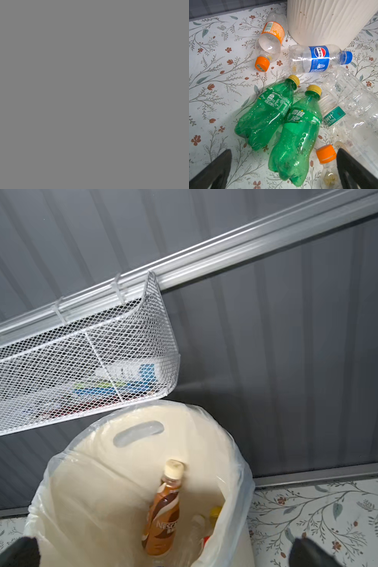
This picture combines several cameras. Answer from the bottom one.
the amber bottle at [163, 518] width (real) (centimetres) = 5.1
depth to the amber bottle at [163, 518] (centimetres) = 44.8
